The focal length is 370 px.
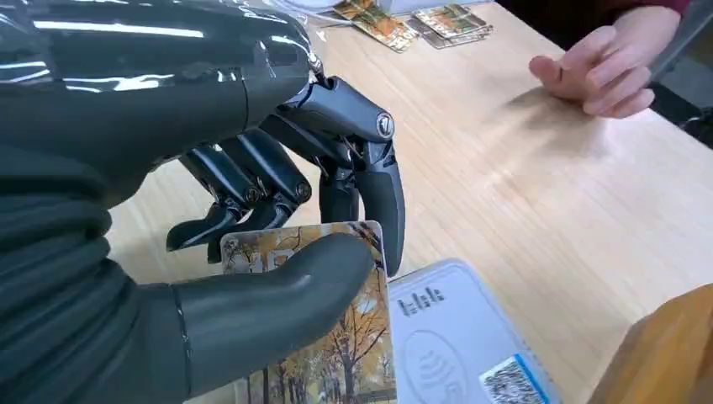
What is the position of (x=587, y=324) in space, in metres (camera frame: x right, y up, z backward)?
(0.134, -0.069, -0.210)

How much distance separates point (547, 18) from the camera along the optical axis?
57.7cm

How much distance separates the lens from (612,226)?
276 millimetres

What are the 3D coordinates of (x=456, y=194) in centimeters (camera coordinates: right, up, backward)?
(7.0, 0.7, -25.4)

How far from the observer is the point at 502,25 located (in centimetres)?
45.5

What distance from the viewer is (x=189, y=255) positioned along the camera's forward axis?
18.4 centimetres

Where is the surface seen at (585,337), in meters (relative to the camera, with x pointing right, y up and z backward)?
(0.129, -0.074, -0.203)

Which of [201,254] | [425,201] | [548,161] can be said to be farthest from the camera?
[548,161]

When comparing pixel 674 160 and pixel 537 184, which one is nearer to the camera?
pixel 537 184

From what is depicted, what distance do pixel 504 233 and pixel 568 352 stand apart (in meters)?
0.078

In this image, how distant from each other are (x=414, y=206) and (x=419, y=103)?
0.392ft

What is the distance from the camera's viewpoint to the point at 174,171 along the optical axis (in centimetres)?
21.2

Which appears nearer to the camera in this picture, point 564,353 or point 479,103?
point 564,353

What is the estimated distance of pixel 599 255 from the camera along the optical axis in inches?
9.90

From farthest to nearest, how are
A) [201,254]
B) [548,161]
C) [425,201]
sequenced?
[548,161] → [425,201] → [201,254]

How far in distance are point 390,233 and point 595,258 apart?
183mm

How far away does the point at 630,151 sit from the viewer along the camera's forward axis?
14.02 inches

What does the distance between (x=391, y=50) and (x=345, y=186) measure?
24.8cm

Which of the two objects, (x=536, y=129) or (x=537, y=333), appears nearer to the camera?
(x=537, y=333)

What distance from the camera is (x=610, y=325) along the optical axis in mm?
213

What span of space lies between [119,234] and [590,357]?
0.254 metres

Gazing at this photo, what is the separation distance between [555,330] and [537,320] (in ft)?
0.035

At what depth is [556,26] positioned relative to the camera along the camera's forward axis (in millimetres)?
574
